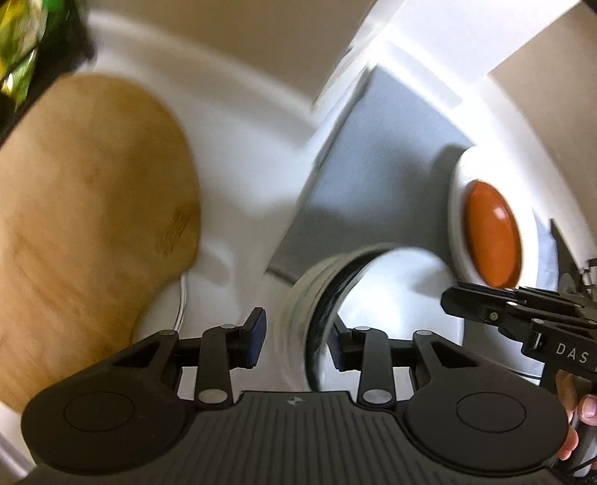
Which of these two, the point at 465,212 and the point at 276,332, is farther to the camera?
the point at 465,212

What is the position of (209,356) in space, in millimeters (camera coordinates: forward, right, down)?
(81, -27, 33)

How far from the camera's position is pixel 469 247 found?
272 millimetres

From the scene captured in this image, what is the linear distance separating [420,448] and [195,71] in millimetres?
289

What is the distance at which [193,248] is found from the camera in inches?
8.19

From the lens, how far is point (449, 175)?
30.9 centimetres

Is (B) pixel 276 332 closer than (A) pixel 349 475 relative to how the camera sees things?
No

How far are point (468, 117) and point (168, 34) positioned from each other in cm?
45.4

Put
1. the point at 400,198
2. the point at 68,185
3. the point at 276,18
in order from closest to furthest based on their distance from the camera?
the point at 276,18, the point at 68,185, the point at 400,198

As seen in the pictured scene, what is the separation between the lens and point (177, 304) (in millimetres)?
205

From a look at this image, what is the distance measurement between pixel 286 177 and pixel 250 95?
0.274 ft

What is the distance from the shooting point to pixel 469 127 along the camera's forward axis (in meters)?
0.364

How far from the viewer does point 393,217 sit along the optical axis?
0.892ft

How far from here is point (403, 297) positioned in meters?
0.169

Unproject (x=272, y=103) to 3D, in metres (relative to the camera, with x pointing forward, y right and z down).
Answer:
(0.230, -0.021, -0.136)

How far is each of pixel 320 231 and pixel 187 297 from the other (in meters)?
0.126

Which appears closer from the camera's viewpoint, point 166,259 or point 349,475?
point 349,475

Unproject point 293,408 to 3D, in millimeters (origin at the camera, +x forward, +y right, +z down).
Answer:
(58, -1, 36)

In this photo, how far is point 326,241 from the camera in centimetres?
24.7

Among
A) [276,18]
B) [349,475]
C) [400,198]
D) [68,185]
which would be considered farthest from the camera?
[400,198]

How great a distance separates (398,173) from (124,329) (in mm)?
301

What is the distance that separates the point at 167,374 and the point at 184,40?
262mm

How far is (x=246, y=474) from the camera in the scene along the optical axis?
0.121 ft
